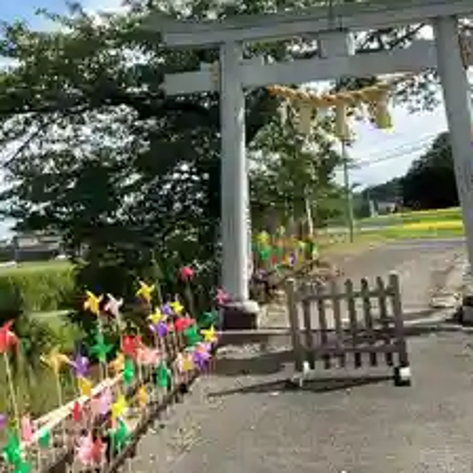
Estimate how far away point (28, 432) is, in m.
5.586
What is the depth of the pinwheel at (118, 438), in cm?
667.2
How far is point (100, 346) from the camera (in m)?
7.775
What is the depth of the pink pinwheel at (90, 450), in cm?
594.3
